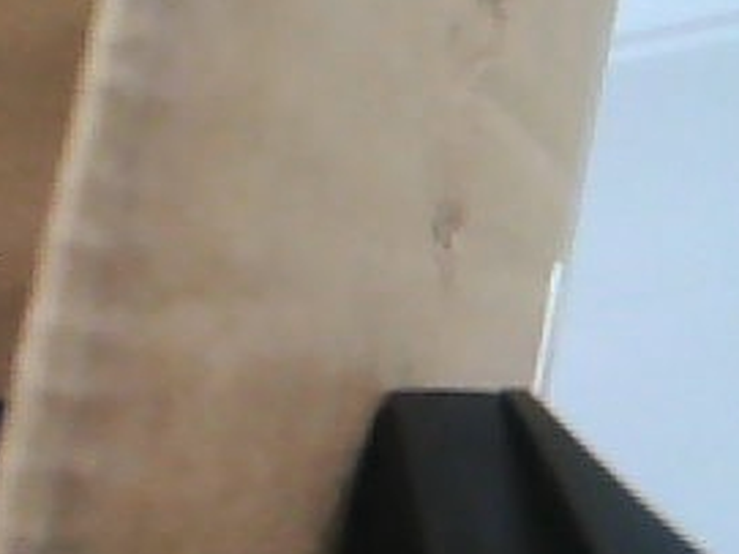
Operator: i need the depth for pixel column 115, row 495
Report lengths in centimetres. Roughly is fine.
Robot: 7 centimeters
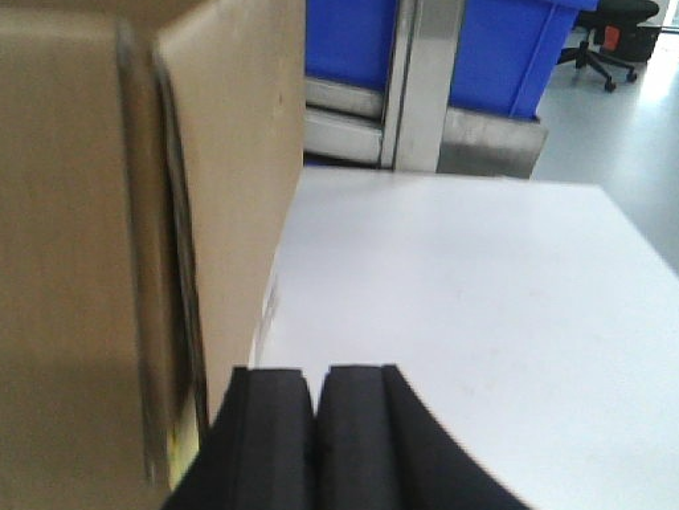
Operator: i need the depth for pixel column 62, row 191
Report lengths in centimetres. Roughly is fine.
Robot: 15 centimeters
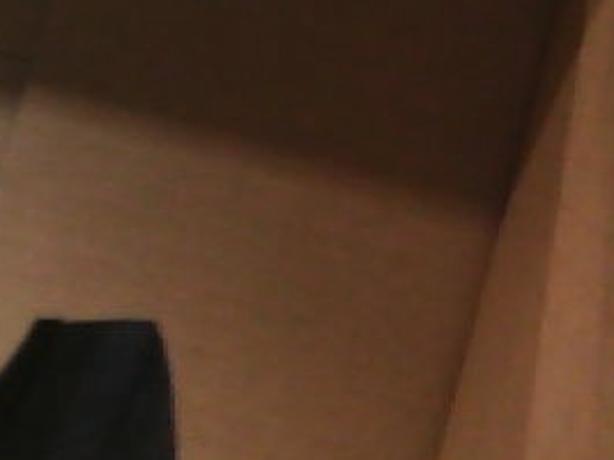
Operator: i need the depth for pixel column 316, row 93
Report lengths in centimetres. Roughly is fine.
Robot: 30 centimeters
